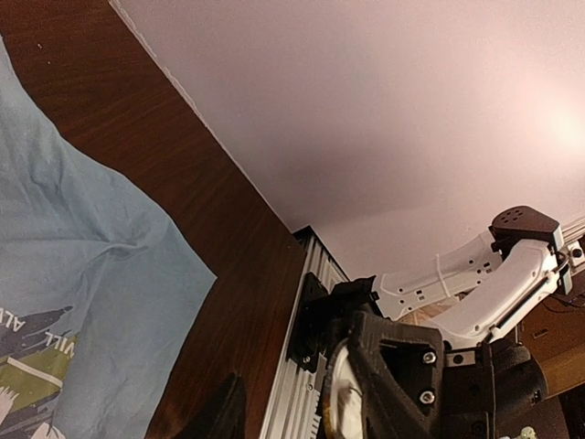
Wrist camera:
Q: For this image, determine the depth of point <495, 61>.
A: 426 mm
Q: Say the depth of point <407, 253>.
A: 697 mm
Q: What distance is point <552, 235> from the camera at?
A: 263 mm
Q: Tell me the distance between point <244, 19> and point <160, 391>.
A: 581 mm
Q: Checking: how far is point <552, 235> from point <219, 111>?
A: 586 mm
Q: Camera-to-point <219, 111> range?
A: 567 mm
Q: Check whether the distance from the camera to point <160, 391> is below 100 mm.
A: Nope
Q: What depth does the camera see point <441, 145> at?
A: 542 mm
